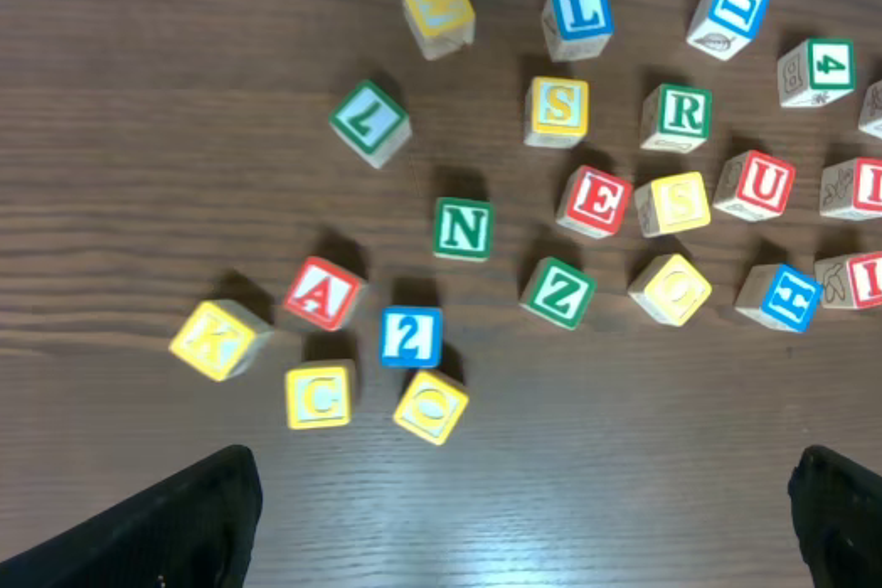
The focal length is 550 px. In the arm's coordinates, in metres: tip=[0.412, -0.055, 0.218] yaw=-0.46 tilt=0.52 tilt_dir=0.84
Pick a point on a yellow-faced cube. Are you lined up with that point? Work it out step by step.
Yellow-faced cube: pixel (433, 405)
Going straight down, the gripper lands at: (461, 360)
Gap right in the image ≈ -0.015 m
Gap up in the image ≈ -0.021 m
Image right, in the arm's axes = (cos(yaw), sin(yaw)) = (cos(-0.46), sin(-0.46)) = (0.896, -0.444)
Image up, in the arm's axes = (-sin(yaw), cos(yaw)) = (0.444, 0.896)
Move = gap right × image right + gap up × image up = -0.015 × (0.896, -0.444) + (-0.021) × (0.444, 0.896) = (-0.023, -0.012) m
Target = tip + move = (0.412, -0.055) + (-0.023, -0.012) = (0.389, -0.067) m
Distance to move = √((-0.023)² + (-0.012)²) = 0.026 m
Lined up (within 0.02 m)? 0.026 ≥ 0.02, so no
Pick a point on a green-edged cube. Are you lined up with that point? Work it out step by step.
Green-edged cube: pixel (462, 216)
Going straight down, the gripper lands at: (461, 360)
Gap right in the image ≈ -0.002 m
Gap up in the image ≈ 0.077 m
Image right, in the arm's axes = (cos(yaw), sin(yaw)) = (cos(-0.46), sin(-0.46)) = (0.896, -0.444)
Image up, in the arm's axes = (-sin(yaw), cos(yaw)) = (0.444, 0.896)
Move = gap right × image right + gap up × image up = -0.002 × (0.896, -0.444) + 0.077 × (0.444, 0.896) = (0.032, 0.070) m
Target = tip + move = (0.412, -0.055) + (0.032, 0.070) = (0.444, 0.015) m
Distance to move = √(0.032² + 0.070²) = 0.077 m
Lined up (within 0.02 m)? 0.077 ≥ 0.02, so no
